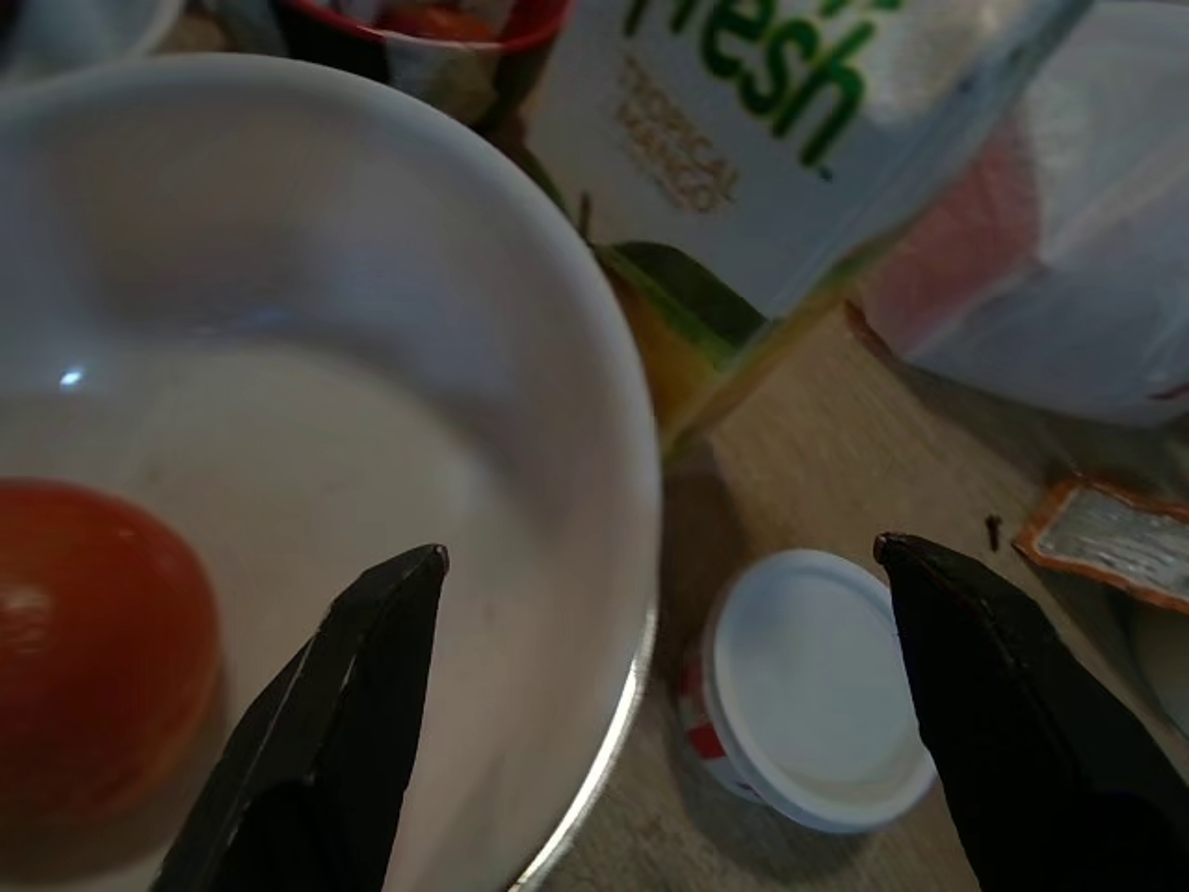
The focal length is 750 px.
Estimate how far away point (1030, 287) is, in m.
0.261
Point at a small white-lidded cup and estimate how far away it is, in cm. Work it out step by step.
Location: (818, 684)
Opposite edges: (760, 561), (830, 832)
Span in the image = √((830 − 760)² + (832 − 561)²) = 280 px
Physical span ≈ 6.6 cm
Distance = focal length × physical span / span in the image = 750 × 6.6 / 280 = 17.7 cm
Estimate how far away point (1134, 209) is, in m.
0.248
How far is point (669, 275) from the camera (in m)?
0.152
